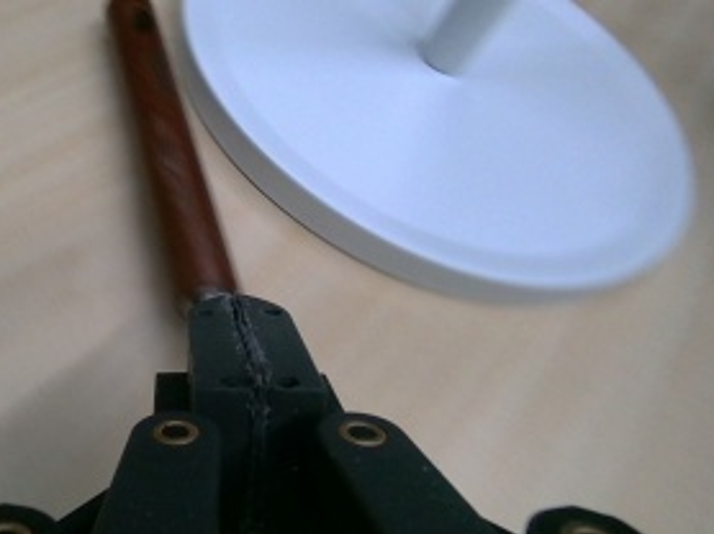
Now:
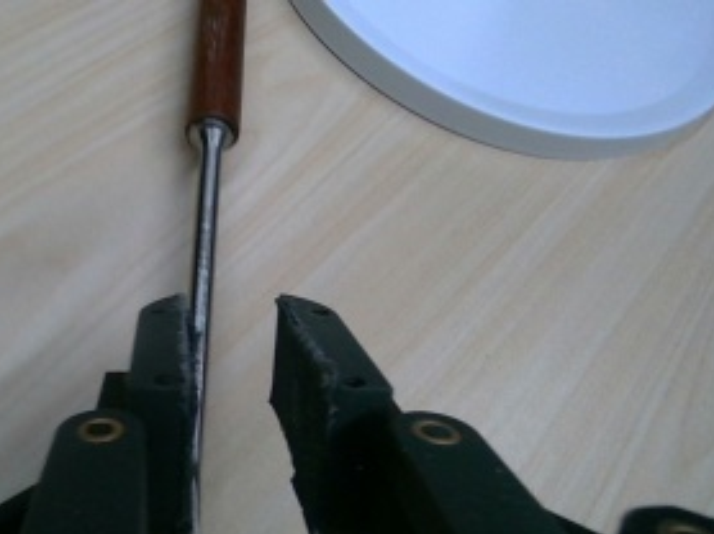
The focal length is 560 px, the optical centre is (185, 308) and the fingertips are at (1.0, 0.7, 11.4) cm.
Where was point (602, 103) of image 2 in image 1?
[537, 244]
